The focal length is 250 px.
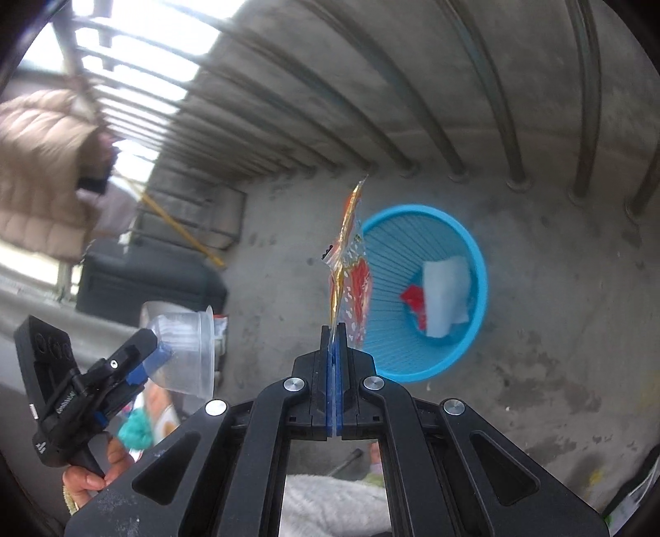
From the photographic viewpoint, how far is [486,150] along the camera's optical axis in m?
0.459

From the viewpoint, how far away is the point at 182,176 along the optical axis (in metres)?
1.373

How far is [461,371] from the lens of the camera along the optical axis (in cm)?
43.6

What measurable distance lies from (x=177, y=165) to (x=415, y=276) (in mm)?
1586

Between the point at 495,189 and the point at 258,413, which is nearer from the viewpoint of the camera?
the point at 258,413

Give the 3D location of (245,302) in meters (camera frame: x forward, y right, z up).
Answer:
(1.064, -0.377, -0.129)

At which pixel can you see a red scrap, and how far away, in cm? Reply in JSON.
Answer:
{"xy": [415, 300], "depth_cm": 47.9}

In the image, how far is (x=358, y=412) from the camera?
0.071 meters

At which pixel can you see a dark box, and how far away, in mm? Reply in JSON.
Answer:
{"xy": [144, 281], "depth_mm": 912}

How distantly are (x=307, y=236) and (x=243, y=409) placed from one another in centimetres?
80.0

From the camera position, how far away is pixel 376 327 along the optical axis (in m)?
0.423

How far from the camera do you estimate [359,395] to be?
78 millimetres

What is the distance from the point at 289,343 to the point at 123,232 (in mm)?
1136

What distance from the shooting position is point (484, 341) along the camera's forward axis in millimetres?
416

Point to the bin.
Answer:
[466, 343]

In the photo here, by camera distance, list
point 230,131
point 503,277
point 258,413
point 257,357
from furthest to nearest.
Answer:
point 257,357 → point 230,131 → point 503,277 → point 258,413

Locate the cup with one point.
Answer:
(188,351)

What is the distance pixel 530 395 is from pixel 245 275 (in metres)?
1.114

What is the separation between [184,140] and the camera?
0.951 m

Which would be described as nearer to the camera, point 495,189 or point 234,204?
point 495,189

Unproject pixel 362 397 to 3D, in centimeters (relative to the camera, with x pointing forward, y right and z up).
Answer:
(7.7, 1.0, -4.1)
